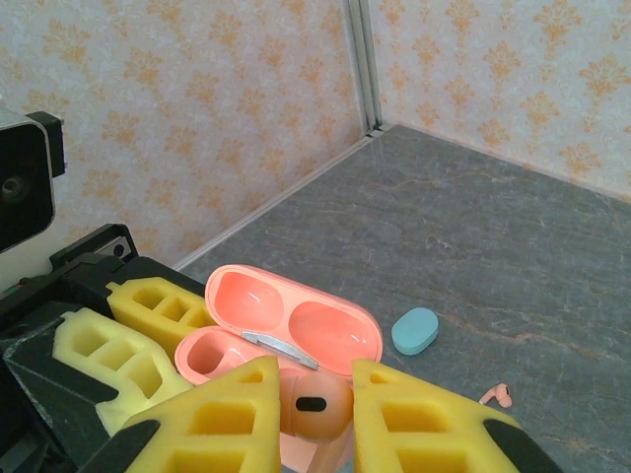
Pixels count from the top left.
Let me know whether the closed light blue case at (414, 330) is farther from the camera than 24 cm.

yep

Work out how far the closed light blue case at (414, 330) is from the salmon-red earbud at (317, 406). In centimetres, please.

38.7 cm

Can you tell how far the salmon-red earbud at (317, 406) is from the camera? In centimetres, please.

8.2 cm

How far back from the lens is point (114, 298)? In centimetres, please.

13.7 cm

